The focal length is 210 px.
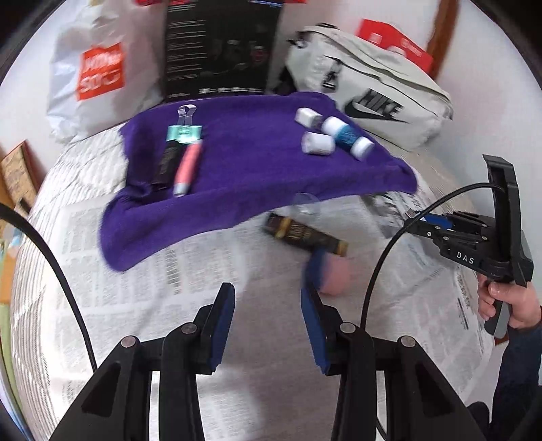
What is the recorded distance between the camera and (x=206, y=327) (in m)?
0.078

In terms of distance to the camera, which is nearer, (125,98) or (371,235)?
(371,235)

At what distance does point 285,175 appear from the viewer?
228 millimetres

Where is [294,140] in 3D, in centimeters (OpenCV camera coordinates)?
(3.8, -13.6, 27.4)

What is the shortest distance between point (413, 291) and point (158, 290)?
0.778 feet

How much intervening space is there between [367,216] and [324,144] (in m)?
0.107

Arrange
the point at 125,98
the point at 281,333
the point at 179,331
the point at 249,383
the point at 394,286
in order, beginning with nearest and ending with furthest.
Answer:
1. the point at 179,331
2. the point at 249,383
3. the point at 281,333
4. the point at 394,286
5. the point at 125,98

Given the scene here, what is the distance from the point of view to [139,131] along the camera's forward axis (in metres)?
0.205

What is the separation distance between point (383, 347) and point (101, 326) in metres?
0.188

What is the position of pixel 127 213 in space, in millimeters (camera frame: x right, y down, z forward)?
(-107, -17, 133)

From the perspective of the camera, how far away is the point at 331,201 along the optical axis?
0.734 ft

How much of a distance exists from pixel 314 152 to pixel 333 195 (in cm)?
7.2

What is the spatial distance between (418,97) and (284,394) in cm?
51.8

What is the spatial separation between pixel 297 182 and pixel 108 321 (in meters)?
0.201

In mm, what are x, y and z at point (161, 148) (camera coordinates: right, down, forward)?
(-136, -112, 226)

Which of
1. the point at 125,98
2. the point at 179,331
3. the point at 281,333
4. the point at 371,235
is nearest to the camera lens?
the point at 179,331

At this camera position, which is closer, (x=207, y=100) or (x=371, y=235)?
(x=371, y=235)

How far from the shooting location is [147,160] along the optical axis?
0.660ft

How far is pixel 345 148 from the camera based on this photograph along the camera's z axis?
274 millimetres

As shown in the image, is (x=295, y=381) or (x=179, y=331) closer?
(x=179, y=331)

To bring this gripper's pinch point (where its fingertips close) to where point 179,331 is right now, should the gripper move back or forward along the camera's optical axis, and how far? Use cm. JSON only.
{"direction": "back", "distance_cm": 5.8}

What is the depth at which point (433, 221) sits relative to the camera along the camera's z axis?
20.5 centimetres

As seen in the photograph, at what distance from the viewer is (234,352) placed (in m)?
0.126

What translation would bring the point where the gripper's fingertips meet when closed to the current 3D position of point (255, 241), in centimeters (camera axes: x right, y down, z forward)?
(-1.1, -3.0, 5.1)

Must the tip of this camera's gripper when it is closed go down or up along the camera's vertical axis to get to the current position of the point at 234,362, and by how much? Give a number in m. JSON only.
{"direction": "down", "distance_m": 0.051}

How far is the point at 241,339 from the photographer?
0.133 meters

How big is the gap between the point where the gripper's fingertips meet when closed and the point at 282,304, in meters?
0.031
